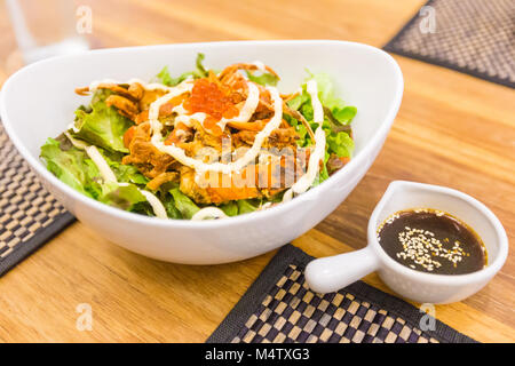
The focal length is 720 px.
From the surface at (100, 277) to the crispy fried batter at (204, 138) it is 10.1 cm.
The dark brown dipping sauce lies at roughly 40.6 cm from the camera.
Seen from the camera, the salad in bowl lies at a depth of 42.0 cm.
From where the picture was taken, the sauce dish handle is about 37.9 cm away.
The z-distance from the camera to the crispy fried batter at (204, 138) is 42.0 cm.
Taking depth into account, the salad in bowl at (203, 141) and the dark brown dipping sauce at (432, 243) are 14.4 cm apart.
Along the camera's viewing axis, the surface at (171, 236) is 35.7 cm out.
